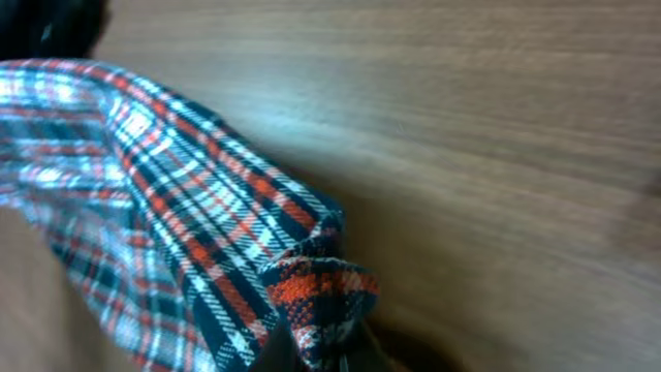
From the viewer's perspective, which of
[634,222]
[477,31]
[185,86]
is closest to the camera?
[634,222]

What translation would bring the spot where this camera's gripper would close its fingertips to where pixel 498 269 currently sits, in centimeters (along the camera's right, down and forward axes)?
(9.5, 1.2, 8.9)

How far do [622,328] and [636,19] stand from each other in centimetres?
15.7

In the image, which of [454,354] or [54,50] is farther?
[54,50]

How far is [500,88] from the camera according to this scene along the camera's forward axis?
0.20 m

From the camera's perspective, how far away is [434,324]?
0.637 ft

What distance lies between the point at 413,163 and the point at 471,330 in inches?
4.02

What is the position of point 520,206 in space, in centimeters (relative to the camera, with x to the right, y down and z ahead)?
(10.7, 1.2, 18.4)

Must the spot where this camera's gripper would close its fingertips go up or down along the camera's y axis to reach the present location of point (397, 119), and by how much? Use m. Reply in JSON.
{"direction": "up", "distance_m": 0.079}

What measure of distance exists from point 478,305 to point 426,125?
0.11m

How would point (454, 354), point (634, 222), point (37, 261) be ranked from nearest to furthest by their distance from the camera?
point (634, 222), point (454, 354), point (37, 261)

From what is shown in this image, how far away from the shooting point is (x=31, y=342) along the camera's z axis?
380 mm

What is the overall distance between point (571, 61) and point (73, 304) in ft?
1.58

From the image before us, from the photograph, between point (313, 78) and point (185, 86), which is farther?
point (185, 86)

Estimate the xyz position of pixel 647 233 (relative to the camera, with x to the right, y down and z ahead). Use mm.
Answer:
(153, 23, 159)

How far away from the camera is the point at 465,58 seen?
0.21 metres

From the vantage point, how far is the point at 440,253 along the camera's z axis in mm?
199

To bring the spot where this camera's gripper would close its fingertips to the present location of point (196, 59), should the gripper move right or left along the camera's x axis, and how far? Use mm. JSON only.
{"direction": "left", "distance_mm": 129}

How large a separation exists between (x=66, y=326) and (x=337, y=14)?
0.41 m

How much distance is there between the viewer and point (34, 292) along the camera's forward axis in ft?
1.29

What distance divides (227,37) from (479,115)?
9.39 inches

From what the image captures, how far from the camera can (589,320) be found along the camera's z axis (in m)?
0.16

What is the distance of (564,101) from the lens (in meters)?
0.18

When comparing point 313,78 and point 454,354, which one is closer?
point 454,354

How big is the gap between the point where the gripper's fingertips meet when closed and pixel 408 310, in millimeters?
125

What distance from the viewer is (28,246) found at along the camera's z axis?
0.42 m

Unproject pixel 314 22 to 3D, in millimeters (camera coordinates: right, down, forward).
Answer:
(-10, -132, 271)
